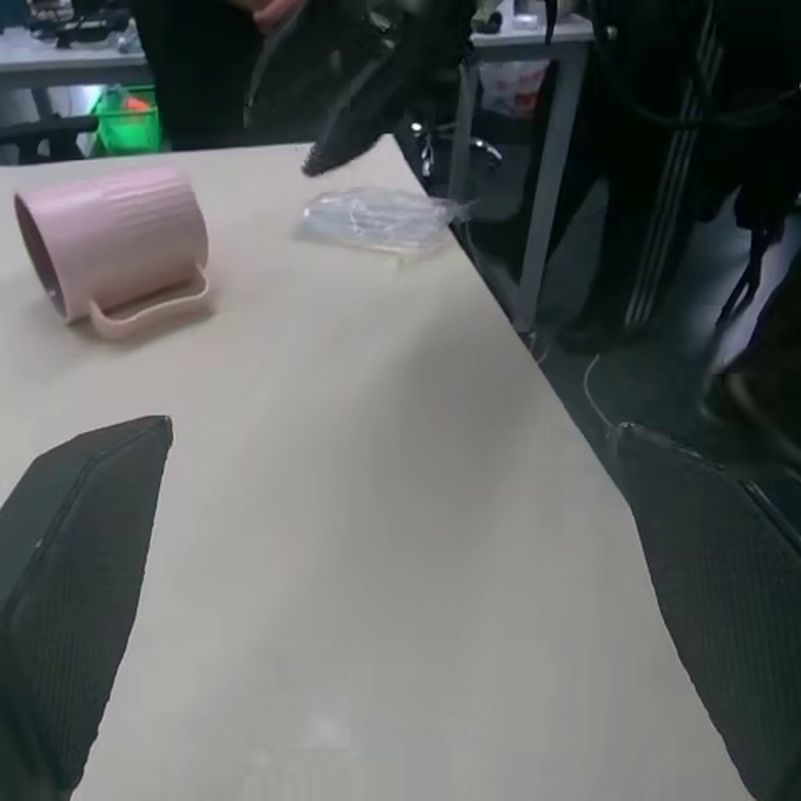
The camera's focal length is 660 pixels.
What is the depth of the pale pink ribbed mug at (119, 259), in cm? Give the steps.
Real size ≈ 9.9 cm
Edge pixels: (101, 177), (136, 333)
Size in pixels = sqrt((136 - 101)^2 + (333 - 177)^2) = 160 px
Depth = focal length * real size / size in pixels = 660 * 9.9 / 160 = 40.8 cm
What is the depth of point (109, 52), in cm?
116.7
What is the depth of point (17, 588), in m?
0.06
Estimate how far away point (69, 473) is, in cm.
7.3
